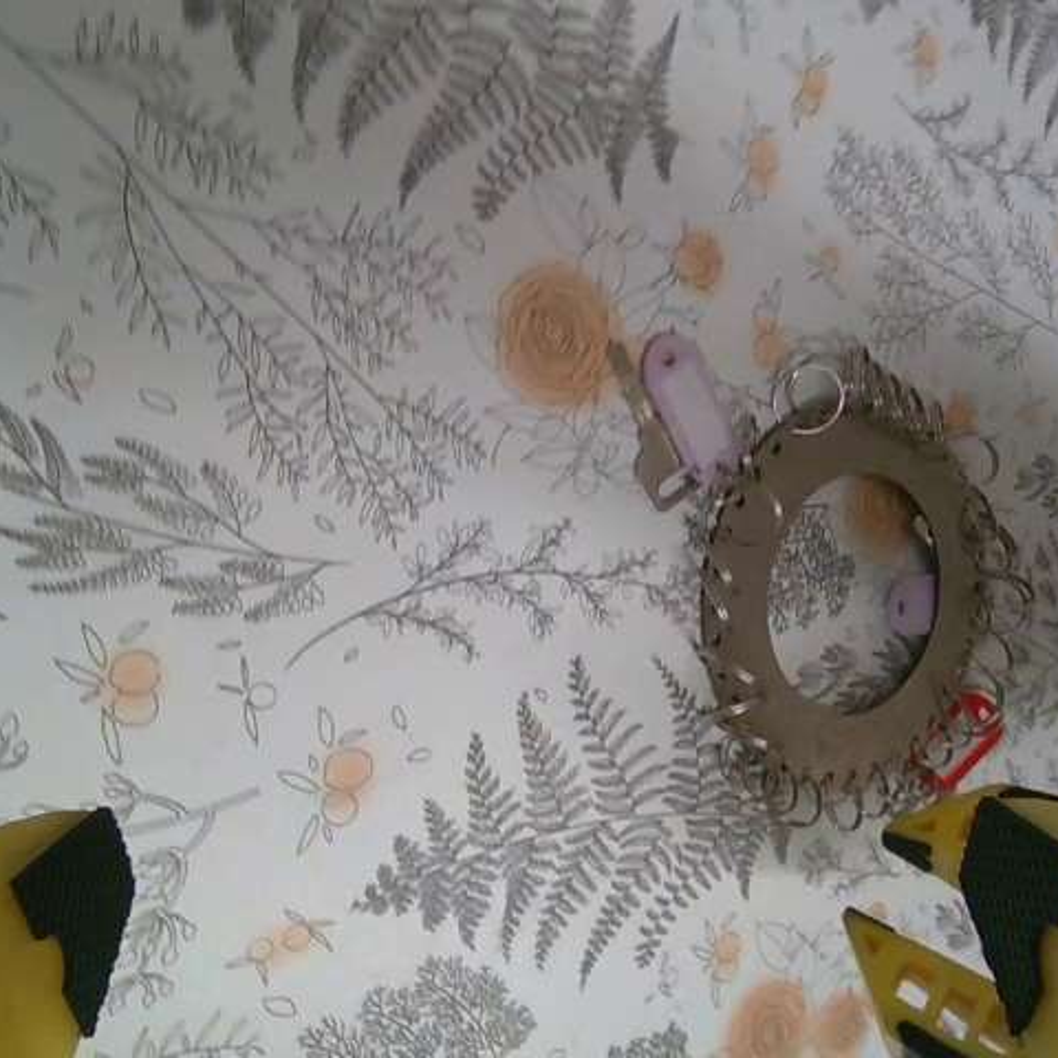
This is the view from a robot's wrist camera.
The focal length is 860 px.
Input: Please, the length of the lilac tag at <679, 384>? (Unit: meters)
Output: 0.048 metres
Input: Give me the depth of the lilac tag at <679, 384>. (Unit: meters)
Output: 0.259 metres
